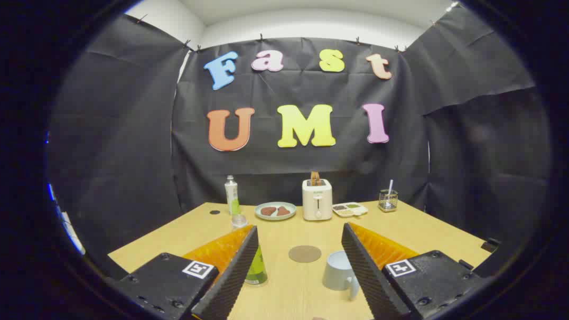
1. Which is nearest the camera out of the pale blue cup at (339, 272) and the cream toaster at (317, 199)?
the pale blue cup
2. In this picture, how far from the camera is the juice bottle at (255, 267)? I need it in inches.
approximately 10.3 in
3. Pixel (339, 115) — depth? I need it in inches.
approximately 38.8 in
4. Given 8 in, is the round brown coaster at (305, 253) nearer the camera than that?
no
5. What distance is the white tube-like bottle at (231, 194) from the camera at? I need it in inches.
approximately 29.7 in
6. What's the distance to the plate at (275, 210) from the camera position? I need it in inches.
approximately 31.1 in
